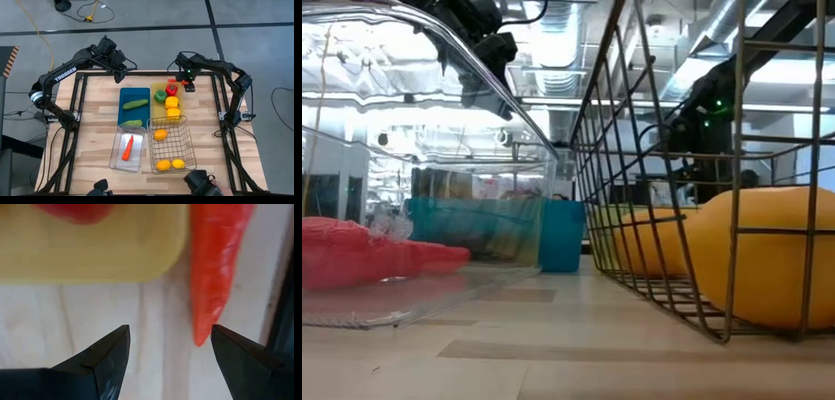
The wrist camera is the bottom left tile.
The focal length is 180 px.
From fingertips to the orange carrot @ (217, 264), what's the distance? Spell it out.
Five centimetres.
